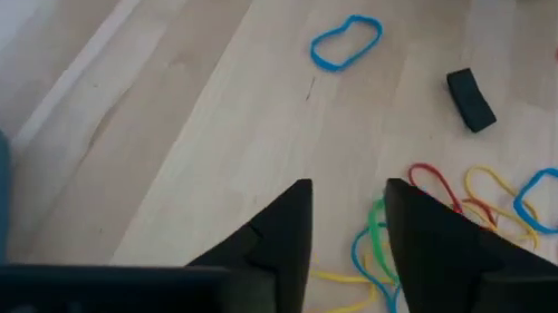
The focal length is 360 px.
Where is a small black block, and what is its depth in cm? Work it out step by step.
Position in the image: (473, 107)
Edge pixels: (454, 72), (484, 127)
Apparent size = sqrt((484 - 454)^2 + (127 - 72)^2) = 63 px
Actual size: about 5.1 cm
Depth = focal length * actual size / apparent size = 360 * 5.1 / 63 = 29.1 cm
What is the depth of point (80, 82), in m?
0.255
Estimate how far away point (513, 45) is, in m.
0.341
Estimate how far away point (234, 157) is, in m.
0.253
